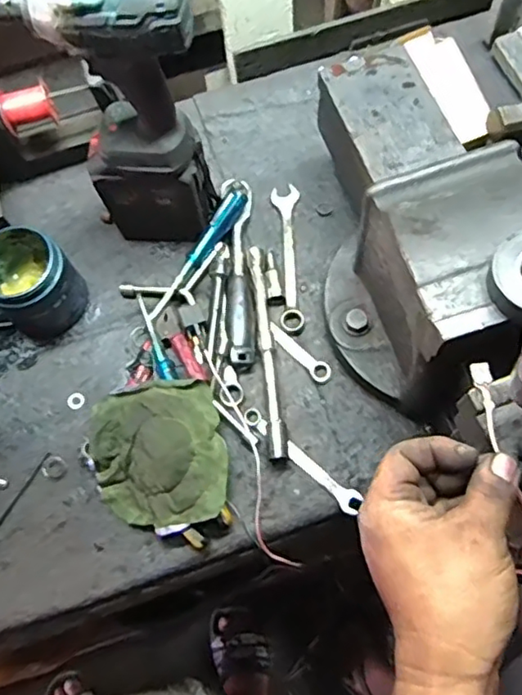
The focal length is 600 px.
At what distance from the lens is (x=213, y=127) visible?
0.810 metres

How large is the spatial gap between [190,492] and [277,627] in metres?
0.819

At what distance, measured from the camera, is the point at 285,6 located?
87.5cm

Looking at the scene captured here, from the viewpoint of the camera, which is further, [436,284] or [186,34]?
[186,34]

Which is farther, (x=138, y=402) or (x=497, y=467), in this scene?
(x=138, y=402)

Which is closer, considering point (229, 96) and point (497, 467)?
point (497, 467)

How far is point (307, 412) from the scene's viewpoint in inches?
26.19

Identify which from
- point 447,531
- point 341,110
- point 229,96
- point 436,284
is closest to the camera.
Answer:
point 447,531

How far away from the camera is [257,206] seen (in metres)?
0.760

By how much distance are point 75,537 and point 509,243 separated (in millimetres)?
516

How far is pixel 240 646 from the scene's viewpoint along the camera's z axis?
1302mm

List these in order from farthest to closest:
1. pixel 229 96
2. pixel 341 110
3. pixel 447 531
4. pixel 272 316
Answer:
1. pixel 229 96
2. pixel 272 316
3. pixel 341 110
4. pixel 447 531

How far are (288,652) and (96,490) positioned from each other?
31.77 inches

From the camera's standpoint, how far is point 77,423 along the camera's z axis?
0.687 meters

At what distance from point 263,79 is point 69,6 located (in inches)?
16.40

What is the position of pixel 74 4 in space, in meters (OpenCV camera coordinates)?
(-0.139, -0.258, 0.449)

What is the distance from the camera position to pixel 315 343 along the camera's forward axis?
27.09 inches

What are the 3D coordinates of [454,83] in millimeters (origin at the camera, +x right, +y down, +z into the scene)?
(247, -337, 756)

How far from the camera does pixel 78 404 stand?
69.5cm

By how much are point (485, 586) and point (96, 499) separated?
1.516ft

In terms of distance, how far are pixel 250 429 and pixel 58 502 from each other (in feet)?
0.731

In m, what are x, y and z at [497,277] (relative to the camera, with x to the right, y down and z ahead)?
(0.156, -0.046, 0.393)

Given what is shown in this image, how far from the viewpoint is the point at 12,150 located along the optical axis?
75.6 cm
